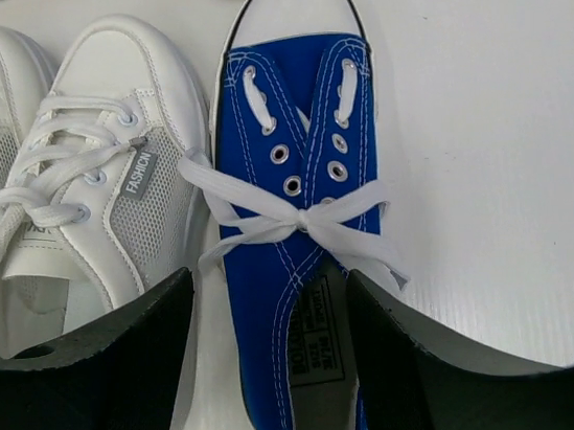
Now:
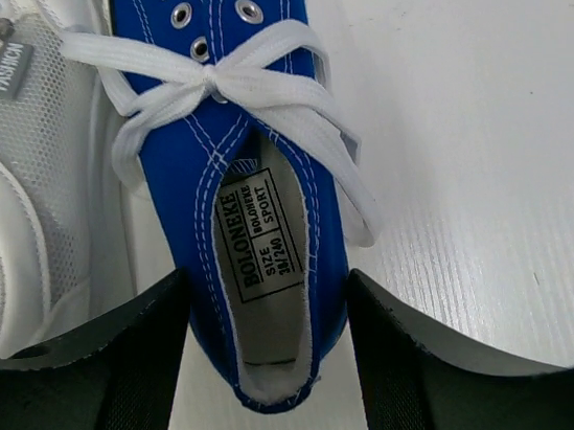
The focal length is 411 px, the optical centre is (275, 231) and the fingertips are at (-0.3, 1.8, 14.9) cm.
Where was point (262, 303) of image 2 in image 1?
[306, 391]
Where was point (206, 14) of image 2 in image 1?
[304, 168]
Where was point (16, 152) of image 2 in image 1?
[135, 241]
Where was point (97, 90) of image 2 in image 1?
[196, 190]
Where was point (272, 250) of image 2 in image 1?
[319, 346]
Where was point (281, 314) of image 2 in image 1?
[322, 403]
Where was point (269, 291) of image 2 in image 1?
[313, 381]
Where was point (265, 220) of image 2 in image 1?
[317, 319]
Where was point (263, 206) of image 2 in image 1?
[318, 307]
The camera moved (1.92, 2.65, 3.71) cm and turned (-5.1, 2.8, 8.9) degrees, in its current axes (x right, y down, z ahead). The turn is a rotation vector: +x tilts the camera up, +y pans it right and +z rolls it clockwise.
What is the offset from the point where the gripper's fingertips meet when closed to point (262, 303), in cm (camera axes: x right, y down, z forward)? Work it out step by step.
Match in image 1: (306, 391)
Lens distortion: small
Without the rotation = (306, 391) rotated by (5.1, -2.8, -8.9) degrees = (306, 345)
Disparity in x = 306 − 262 = 44 px
Pixels from centre = 306 − 275 = 31 px
Depth = (focal length × move right − pixels from centre × move ahead) / disparity = (411 × 1.92 − 31 × 3.71) / 44 = (789.12 − 115.01) / 44 = 674.11 / 44 = 15.3 cm
Right of the camera = (x − centre x) × depth / focal length = (262 − 275) × 15.3 / 411 = -0.5 cm
Down from the camera = (y − centre y) × depth / focal length = (303 − 231) × 15.3 / 411 = 2.7 cm
From the fingertips = (right, down, depth) − fingertips = (-0.5, 2.7, 15.3) − (-0.3, 1.8, 14.9) = (-0.2, 0.9, 0.4) cm
Is that point where the fingertips would close? yes
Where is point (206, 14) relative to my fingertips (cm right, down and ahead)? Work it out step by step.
Match in image 1: (304, 168)
Lens distortion: small
Without the rotation = (304, 168) rotated by (5.1, -2.8, -8.9) degrees = (271, 128)
Disparity in y = 128 − 14 = 114 px
Pixels from centre = 128 − 231 = -103 px
Depth = (focal length × move down − pixels from centre × move ahead) / disparity = (411 × 2.65 − (-103) × 3.71) / 114 = (1089.15 − (-382.13)) / 114 = 1471.28 / 114 = 12.9 cm
Right of the camera = (x − centre x) × depth / focal length = (206 − 275) × 12.9 / 411 = -2.2 cm
Down from the camera = (y − centre y) × depth / focal length = (14 − 231) × 12.9 / 411 = -6.8 cm
From the fingertips = (right, down, depth) − fingertips = (-2.2, -6.8, 12.9) − (-0.3, 1.8, 14.9) = (-1.9, -8.6, -2.0) cm
Is that point where the fingertips would close? no
